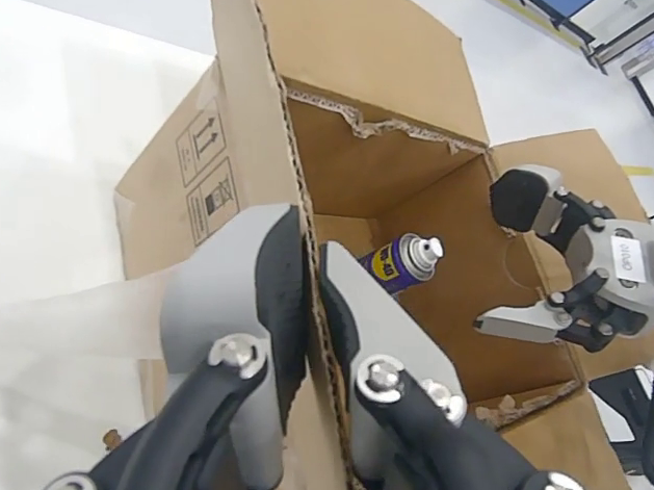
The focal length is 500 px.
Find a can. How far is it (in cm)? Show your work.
Location: (408, 259)
Opposite edges: (394, 240), (418, 285)
Span in pixels = sqrt((418 - 394)^2 + (285 - 240)^2) = 51 px
Real span: about 4.4 cm
Distance = focal length * real span / span in pixels = 500 * 4.4 / 51 = 43.1 cm
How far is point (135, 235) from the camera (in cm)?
34.4
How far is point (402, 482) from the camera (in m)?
0.082
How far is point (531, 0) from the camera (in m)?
4.072
